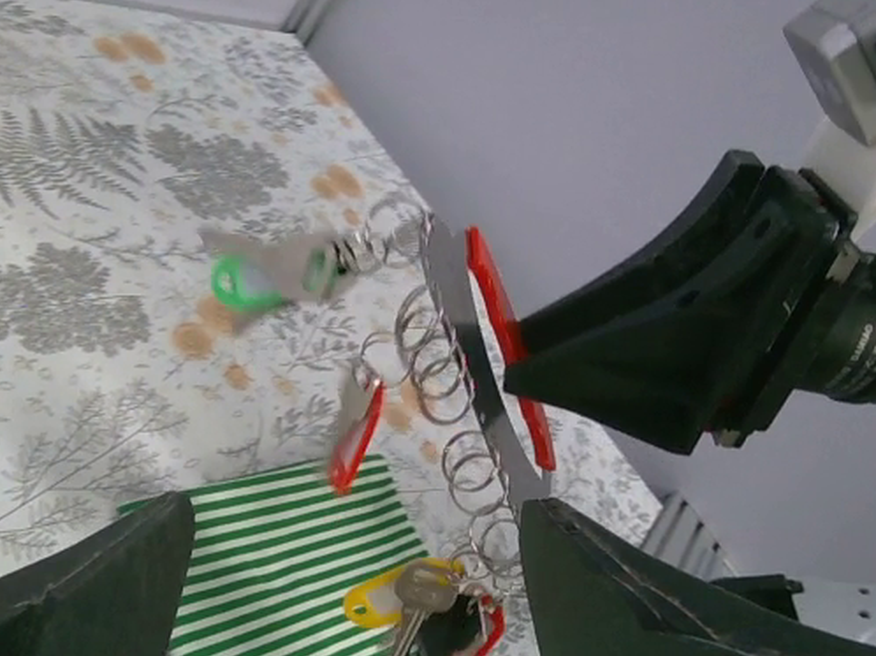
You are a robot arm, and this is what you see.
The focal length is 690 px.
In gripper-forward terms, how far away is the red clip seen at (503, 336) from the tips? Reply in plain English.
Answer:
The approach-axis offset between the TCP and the red clip seen at (503, 336) is 13.2cm.
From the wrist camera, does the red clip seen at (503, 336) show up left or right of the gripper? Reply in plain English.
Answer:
In the photo, the red clip seen at (503, 336) is found to the right of the gripper.
